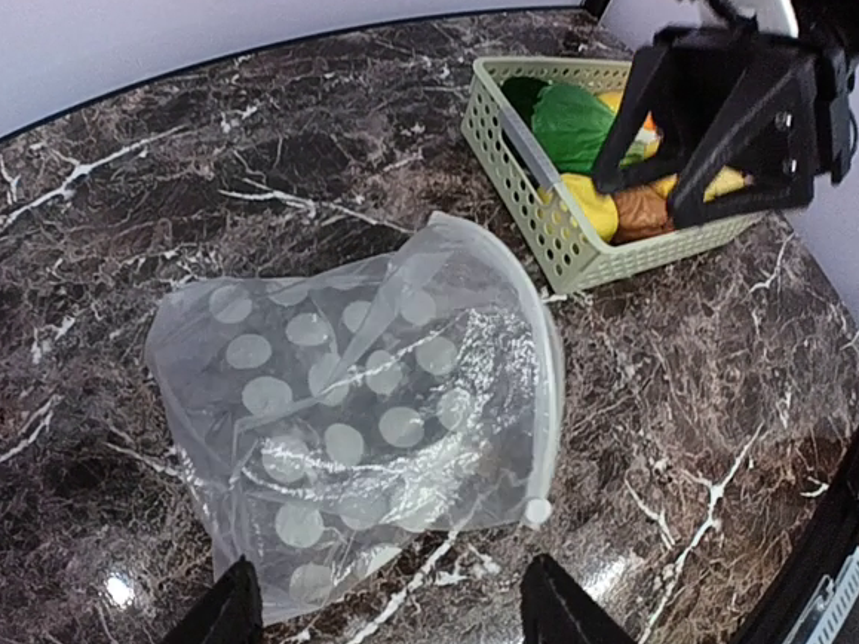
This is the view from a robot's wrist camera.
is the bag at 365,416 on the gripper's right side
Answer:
no
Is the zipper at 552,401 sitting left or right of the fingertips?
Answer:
right
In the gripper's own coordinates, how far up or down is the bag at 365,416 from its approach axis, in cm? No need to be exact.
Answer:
down by 9cm
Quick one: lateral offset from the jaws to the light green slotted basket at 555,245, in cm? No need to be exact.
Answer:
right by 13cm
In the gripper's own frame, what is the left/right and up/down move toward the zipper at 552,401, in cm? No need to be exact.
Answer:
right by 9cm and down by 7cm
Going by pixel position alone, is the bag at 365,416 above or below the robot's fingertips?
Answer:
above
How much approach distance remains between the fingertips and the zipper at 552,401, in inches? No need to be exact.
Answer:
7in
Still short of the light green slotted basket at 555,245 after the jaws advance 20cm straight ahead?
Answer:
yes
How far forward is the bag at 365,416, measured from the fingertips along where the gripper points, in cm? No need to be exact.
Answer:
19cm
